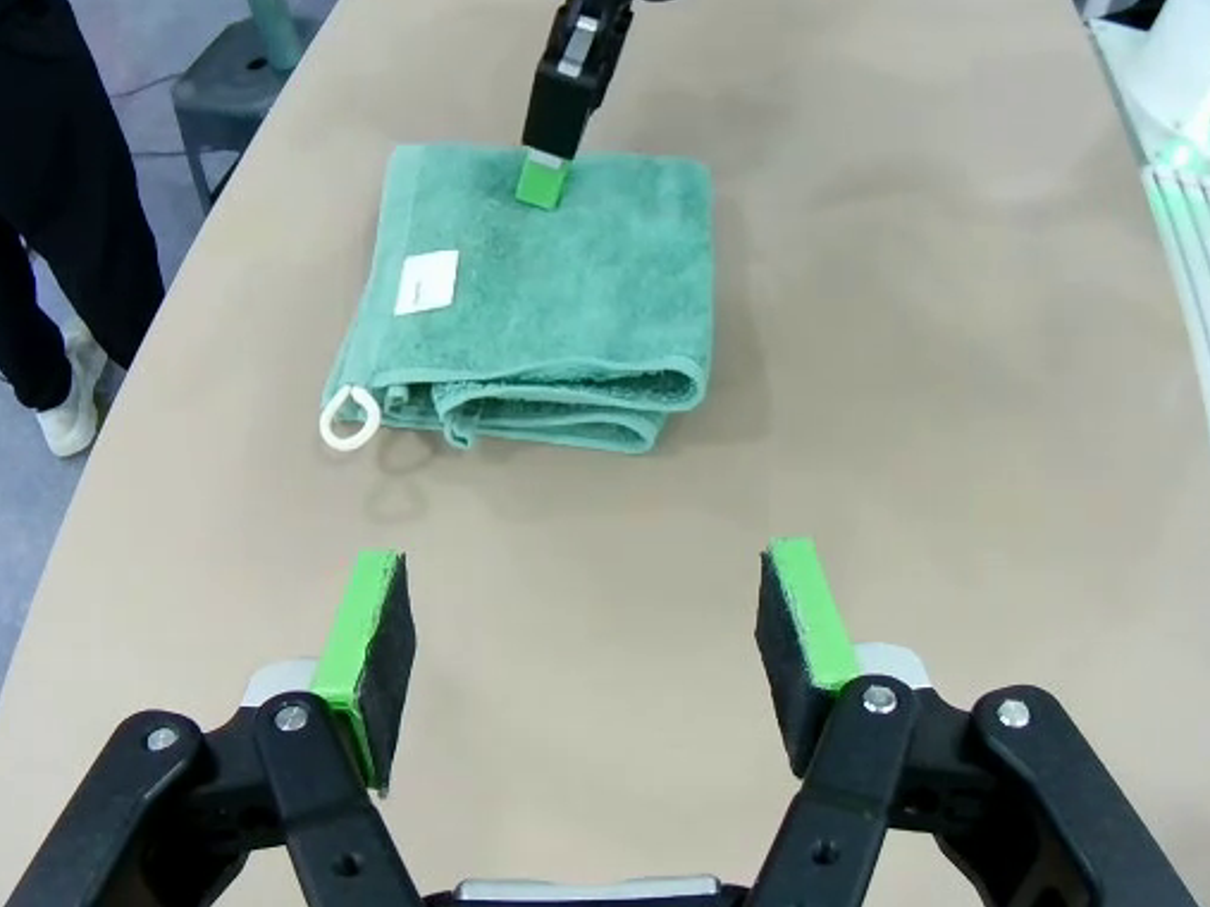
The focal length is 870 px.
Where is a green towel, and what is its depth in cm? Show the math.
Location: (573, 337)
Edges: (364, 291), (712, 310)
Size in the image = √((712 - 364)² + (310 - 291)²) = 349 px
Actual size ≈ 17.4 cm
Depth = focal length · actual size / size in the image = 870 · 17.4 / 349 = 43.4 cm
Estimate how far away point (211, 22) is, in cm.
216.6
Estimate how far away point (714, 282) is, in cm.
45.4
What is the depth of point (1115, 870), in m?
0.06
